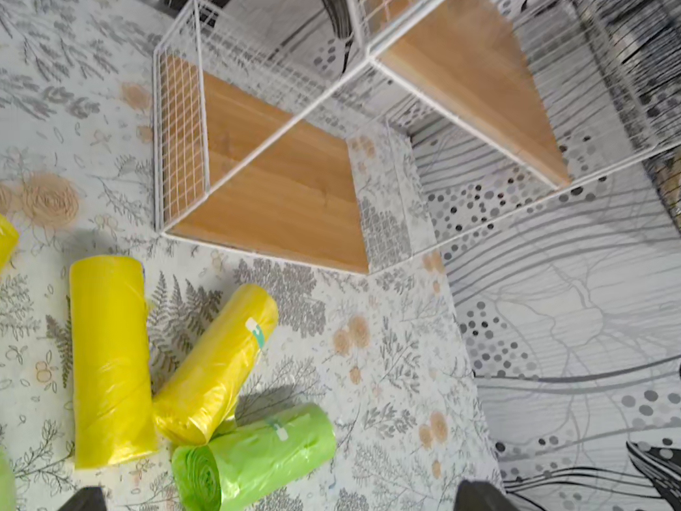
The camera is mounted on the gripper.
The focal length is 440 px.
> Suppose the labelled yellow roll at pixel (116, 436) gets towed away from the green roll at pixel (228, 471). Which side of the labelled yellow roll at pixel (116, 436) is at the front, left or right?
left
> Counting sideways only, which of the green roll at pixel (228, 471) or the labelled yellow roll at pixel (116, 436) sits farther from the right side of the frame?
the labelled yellow roll
